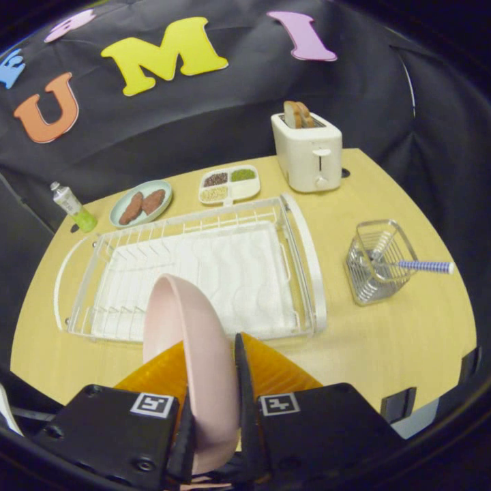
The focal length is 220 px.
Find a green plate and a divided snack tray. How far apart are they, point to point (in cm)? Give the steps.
Green plate: at (141, 202), depth ≈ 61.6 cm
Divided snack tray: at (228, 184), depth ≈ 55.7 cm
Offset in the image plane ≈ 26.1 cm
Depth offset = 61.6 - 55.7 = 5.9 cm
Total distance = √(offset in the image plane² + depth offset²) = √(26.1² + 5.9²) = 26.8 cm
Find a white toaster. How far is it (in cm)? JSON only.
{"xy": [308, 153], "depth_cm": 37.3}
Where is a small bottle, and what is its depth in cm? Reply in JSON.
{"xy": [73, 206], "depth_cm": 53.7}
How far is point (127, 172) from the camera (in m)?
0.720
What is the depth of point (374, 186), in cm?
44.2
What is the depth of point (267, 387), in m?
0.079
